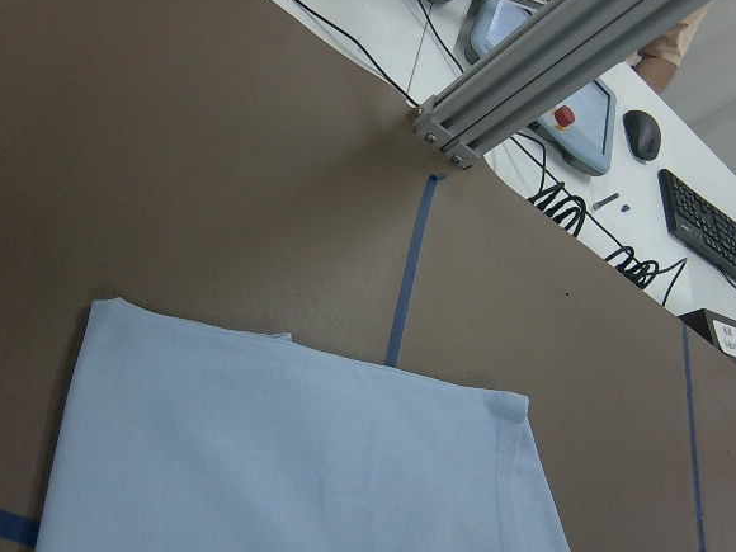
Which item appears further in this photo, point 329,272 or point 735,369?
point 735,369

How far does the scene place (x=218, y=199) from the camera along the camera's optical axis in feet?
1.248

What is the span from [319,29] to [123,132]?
0.371 metres

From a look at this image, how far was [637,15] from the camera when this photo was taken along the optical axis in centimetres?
39.1

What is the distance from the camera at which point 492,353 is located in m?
0.483

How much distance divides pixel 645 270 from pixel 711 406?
18.7 cm

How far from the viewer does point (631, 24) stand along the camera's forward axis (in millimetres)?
396

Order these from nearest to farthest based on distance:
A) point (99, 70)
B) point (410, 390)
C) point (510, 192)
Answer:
point (99, 70) → point (410, 390) → point (510, 192)

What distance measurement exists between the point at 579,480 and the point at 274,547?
28.6cm

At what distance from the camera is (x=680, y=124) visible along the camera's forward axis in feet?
4.144

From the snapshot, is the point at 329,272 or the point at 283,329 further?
the point at 329,272

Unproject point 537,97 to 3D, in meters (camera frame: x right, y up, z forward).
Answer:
(0.134, 0.141, 0.461)

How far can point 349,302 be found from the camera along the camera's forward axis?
41.4 cm

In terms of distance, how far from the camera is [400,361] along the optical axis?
16.63 inches

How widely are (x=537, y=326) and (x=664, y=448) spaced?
0.656 feet

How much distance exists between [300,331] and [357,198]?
0.125 meters

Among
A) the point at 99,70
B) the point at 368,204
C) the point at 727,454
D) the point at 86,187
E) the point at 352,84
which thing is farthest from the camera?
the point at 727,454

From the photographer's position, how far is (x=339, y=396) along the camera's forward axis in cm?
38.0

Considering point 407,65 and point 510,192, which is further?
point 407,65

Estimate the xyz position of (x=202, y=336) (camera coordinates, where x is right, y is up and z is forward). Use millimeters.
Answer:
(-94, -35, 340)

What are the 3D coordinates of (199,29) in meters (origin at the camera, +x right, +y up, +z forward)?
(-0.119, 0.175, 0.421)

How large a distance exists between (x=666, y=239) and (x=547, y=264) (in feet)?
1.805

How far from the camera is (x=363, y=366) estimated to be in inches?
15.74
